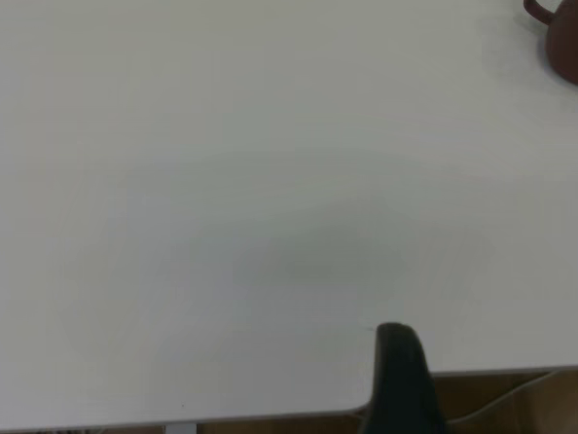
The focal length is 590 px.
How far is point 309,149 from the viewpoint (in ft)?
1.803

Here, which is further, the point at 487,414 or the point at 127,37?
the point at 487,414

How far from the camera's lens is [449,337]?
1.548ft

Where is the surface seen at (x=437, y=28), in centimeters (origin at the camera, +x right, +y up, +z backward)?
(15.0, 19.0, -60.7)

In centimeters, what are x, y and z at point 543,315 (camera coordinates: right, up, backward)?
(20.5, -8.0, -47.8)

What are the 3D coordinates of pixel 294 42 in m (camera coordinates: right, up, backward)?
(0.005, 0.175, -0.604)

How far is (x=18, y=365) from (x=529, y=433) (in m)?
1.084

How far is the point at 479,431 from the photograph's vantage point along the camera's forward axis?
122.7 cm

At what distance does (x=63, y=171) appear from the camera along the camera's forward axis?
0.544 m

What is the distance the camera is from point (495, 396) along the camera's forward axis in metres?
1.257

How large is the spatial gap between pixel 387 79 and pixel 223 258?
24.0cm

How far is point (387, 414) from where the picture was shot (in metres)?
0.094

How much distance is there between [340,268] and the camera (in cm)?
49.9

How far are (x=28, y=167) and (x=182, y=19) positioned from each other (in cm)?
21.3

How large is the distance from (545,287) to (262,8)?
387 mm

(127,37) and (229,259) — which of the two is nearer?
(229,259)

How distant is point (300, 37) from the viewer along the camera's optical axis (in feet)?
1.988

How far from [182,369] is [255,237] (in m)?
0.124

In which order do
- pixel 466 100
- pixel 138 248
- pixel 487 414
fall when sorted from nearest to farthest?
1. pixel 138 248
2. pixel 466 100
3. pixel 487 414

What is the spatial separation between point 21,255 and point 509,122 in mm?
449

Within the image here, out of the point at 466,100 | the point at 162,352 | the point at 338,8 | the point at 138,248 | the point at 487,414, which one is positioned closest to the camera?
the point at 162,352

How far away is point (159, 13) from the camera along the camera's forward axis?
0.623 metres

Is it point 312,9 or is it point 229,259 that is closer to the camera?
point 229,259
